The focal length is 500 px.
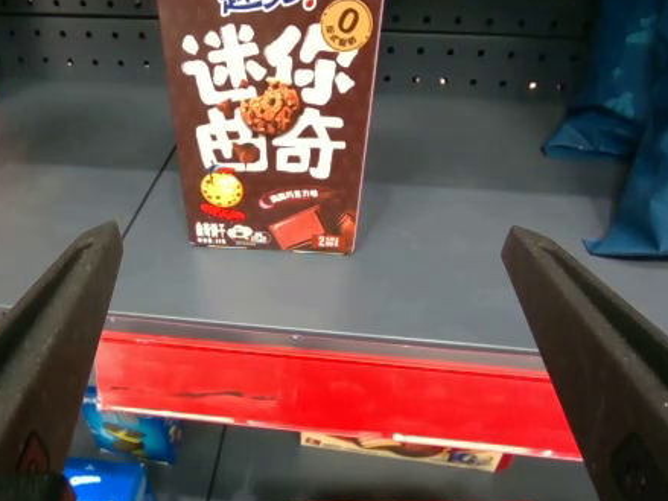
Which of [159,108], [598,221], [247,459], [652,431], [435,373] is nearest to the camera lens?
[652,431]

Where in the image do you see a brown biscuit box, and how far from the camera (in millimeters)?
(271, 111), 235 millimeters

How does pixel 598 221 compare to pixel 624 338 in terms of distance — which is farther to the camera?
pixel 598 221

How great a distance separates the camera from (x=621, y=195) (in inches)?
12.72

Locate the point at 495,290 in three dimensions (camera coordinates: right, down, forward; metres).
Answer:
(0.082, 0.020, 0.268)

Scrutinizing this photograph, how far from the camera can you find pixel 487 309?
0.256 metres

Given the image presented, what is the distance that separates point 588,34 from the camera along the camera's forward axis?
45.8 cm

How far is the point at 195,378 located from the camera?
236 millimetres

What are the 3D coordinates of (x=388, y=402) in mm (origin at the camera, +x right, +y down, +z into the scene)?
(24, 72, 239)

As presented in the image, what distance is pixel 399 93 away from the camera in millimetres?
482

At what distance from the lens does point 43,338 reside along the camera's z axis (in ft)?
0.257

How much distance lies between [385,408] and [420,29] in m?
0.355

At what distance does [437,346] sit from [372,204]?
4.63 inches

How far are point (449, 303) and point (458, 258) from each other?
39 millimetres

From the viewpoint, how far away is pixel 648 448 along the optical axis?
78 millimetres

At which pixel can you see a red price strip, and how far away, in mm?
(299, 386), 236 mm

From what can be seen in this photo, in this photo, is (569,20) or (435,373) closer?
(435,373)

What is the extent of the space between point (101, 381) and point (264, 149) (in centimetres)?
14.2

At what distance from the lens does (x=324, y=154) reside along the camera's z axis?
24.5cm
